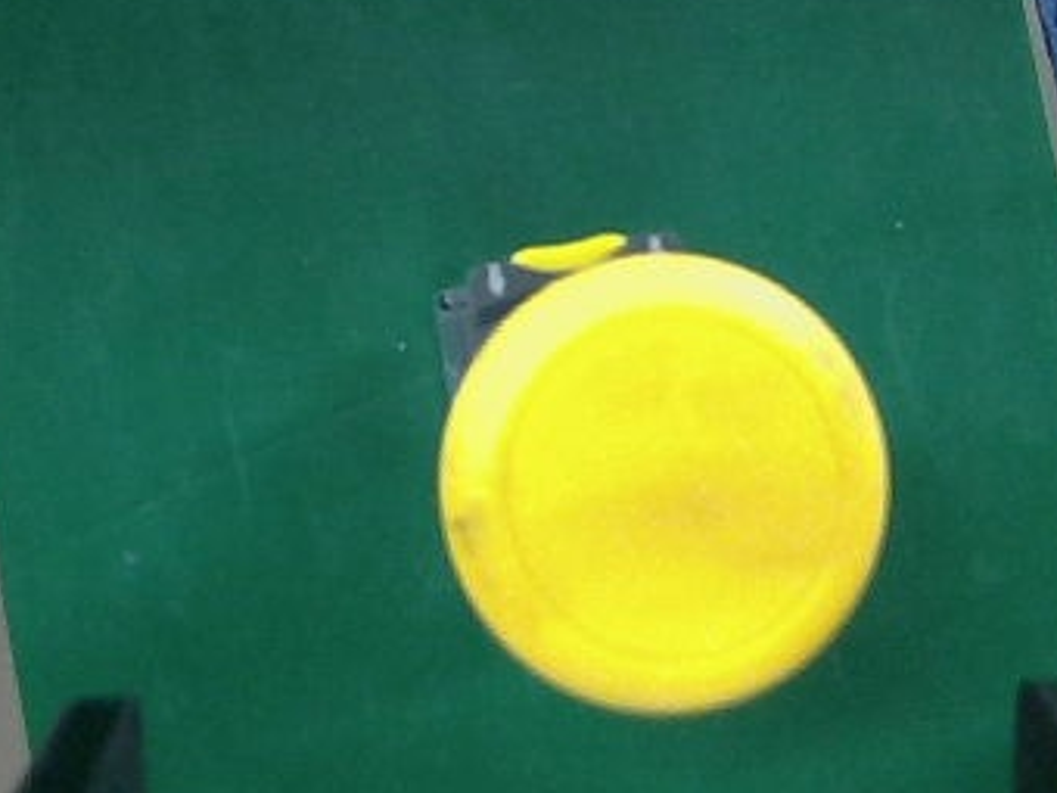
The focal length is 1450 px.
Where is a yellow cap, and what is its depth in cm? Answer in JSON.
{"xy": [660, 436], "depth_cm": 17.2}
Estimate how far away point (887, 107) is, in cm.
20.0
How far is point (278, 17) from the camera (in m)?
0.194
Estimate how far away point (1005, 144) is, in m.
0.200
